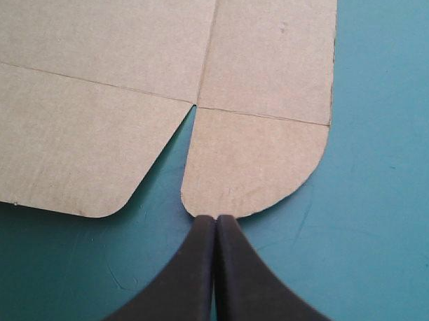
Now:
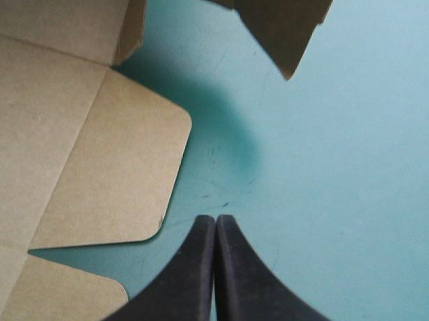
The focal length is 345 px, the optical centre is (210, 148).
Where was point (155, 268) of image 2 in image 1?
[158, 225]
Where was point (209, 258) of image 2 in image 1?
on the gripper
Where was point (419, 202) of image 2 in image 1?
out of view
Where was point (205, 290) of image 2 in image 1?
on the gripper
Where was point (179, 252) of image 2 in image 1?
on the gripper
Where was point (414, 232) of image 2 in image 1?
out of view
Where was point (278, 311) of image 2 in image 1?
on the gripper
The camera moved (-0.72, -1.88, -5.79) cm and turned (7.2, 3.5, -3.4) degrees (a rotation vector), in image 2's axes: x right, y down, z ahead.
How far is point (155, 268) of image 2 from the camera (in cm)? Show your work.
Match in image 1: (158, 225)
Lens distortion: small
Corrected for the turn = (158, 225) rotated by (-7.2, -3.5, 3.4) degrees = (128, 269)
Parallax in x = 128 - 155 = -27 px
Pixels from centre = 128 - 210 = -82 px
Depth = (focal length × move right - pixels from centre × move ahead) / parallax = (345 × (-0.72) - (-82) × (-5.79)) / (-27) = (-248.4 - 474.78) / (-27) = -723.18 / (-27) = 26.8 cm
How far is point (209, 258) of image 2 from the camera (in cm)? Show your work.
Match in image 1: it moves with the camera, so can't triangulate
Depth by eye ≈ 9.0 cm
